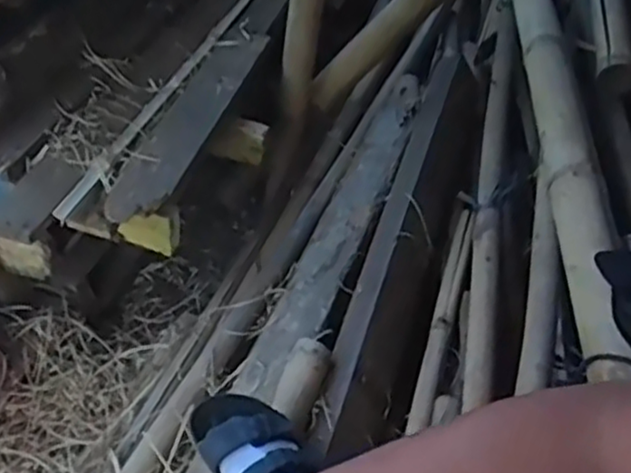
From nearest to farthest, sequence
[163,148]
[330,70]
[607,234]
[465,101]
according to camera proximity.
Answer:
1. [607,234]
2. [163,148]
3. [465,101]
4. [330,70]

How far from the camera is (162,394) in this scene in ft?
3.58

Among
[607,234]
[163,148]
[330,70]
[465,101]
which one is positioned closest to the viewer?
[607,234]

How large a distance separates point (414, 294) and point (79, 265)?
0.64 meters

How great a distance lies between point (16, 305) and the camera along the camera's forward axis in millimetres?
1257

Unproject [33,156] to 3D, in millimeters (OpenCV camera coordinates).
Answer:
(-418, -119, 1065)

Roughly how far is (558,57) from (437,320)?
0.52m

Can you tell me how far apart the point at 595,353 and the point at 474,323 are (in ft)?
0.57

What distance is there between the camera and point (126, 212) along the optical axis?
99.3 cm

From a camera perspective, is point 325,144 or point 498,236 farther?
point 325,144

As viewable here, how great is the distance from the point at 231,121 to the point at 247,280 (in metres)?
0.27

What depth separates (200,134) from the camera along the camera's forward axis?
3.573 ft

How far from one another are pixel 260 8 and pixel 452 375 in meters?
0.75

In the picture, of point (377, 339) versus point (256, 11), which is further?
point (256, 11)

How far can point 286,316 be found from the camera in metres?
1.11

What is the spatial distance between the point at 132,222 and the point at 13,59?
0.32 m

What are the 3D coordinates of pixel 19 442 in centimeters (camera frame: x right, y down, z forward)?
(-46.5, 32.4, 113.6)

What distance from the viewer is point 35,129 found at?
3.585ft

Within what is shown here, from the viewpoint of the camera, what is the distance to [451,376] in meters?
1.01

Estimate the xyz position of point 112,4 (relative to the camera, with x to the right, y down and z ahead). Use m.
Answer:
(-0.361, -0.415, 1.283)

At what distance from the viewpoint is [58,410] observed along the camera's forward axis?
3.855 feet

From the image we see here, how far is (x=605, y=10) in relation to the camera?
1549mm
